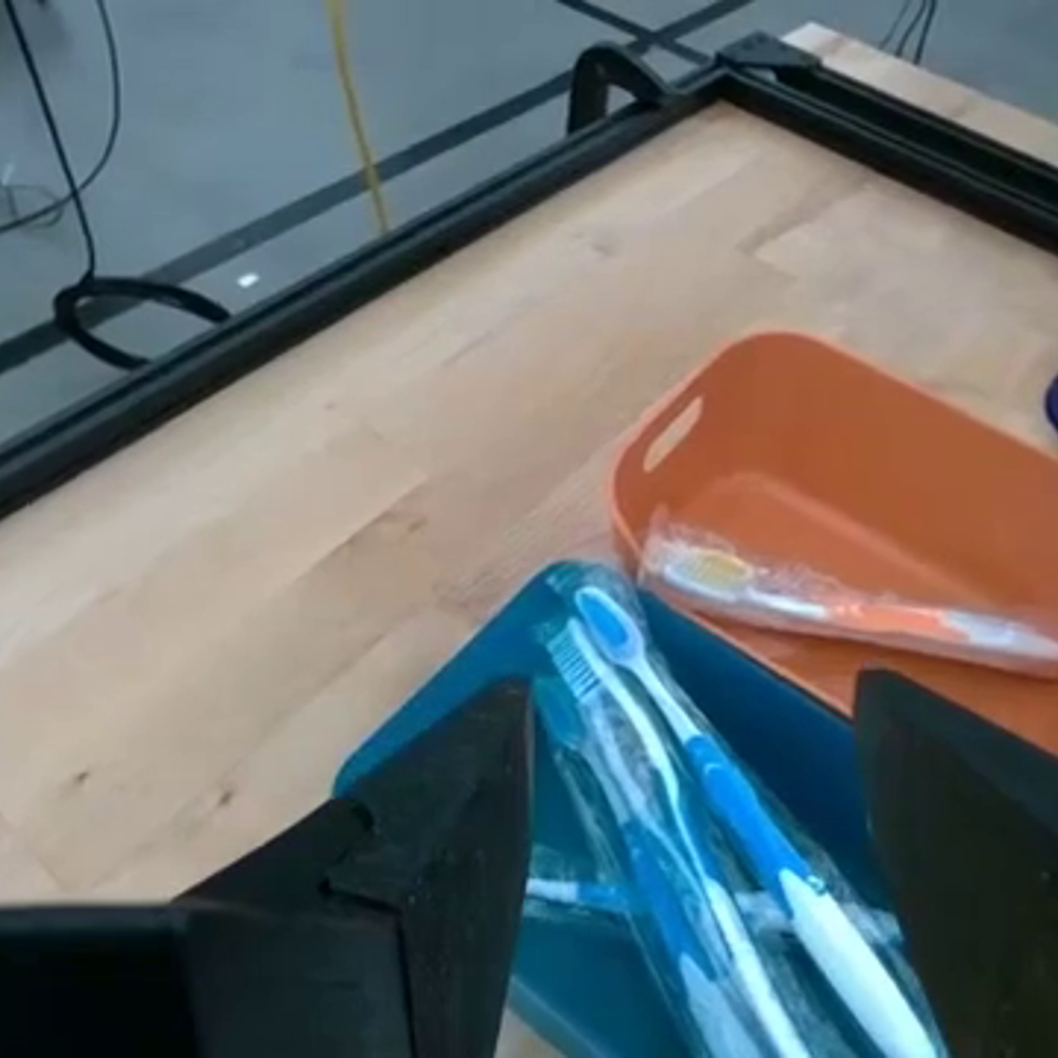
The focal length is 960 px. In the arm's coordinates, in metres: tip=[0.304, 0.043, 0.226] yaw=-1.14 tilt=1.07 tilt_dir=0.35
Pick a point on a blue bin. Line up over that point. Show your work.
Blue bin: at (792, 759)
Going straight down, the gripper lands: below the image
Gap right in the image ≈ 0.082 m
Gap up in the image ≈ 0.095 m
Image right, in the arm's axes = (cos(yaw), sin(yaw)) = (cos(-1.14), sin(-1.14)) = (0.418, -0.909)
Image up, in the arm's axes = (-sin(yaw), cos(yaw)) = (0.909, 0.418)
Move = gap right * image right + gap up * image up = 0.082 * (0.418, -0.909) + 0.095 * (0.909, 0.418) = (0.121, -0.035) m
New position = tip + move = (0.304, 0.043) + (0.121, -0.035) = (0.425, 0.008) m
Length of the move = sqrt(0.121^2 + (-0.035)^2) = 0.126 m
Lined up to begin with (within 0.02 m)? 0.126 >= 0.02, so no
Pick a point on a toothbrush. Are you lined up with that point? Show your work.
Toothbrush: at (839, 950)
Going straight down, the gripper lands: below the image
Gap right in the image ≈ 0.076 m
Gap up in the image ≈ 0.024 m
Image right, in the arm's axes = (cos(yaw), sin(yaw)) = (cos(-1.14), sin(-1.14)) = (0.418, -0.909)
Image up, in the arm's axes = (-sin(yaw), cos(yaw)) = (0.909, 0.418)
Move = gap right * image right + gap up * image up = 0.076 * (0.418, -0.909) + 0.024 * (0.909, 0.418) = (0.054, -0.059) m
New position = tip + move = (0.304, 0.043) + (0.054, -0.059) = (0.358, -0.016) m
Length of the move = sqrt(0.054^2 + (-0.059)^2) = 0.080 m
Lined up (within 0.02 m)? 0.080 >= 0.02, so no
